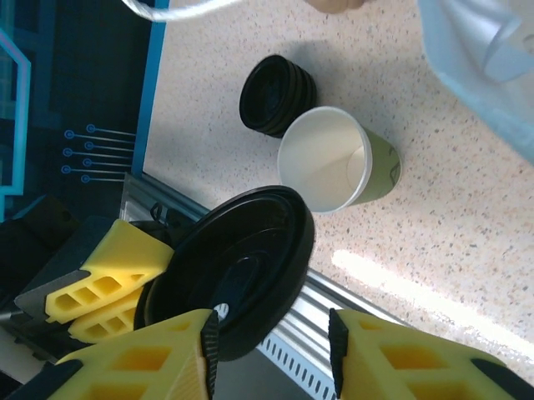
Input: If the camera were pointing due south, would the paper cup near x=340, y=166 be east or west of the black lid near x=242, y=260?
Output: west
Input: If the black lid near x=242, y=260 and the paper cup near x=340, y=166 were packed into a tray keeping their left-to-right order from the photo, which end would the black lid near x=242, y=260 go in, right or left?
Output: left
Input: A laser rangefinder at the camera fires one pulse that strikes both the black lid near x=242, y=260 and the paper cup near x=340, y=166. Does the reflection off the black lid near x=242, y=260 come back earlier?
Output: yes
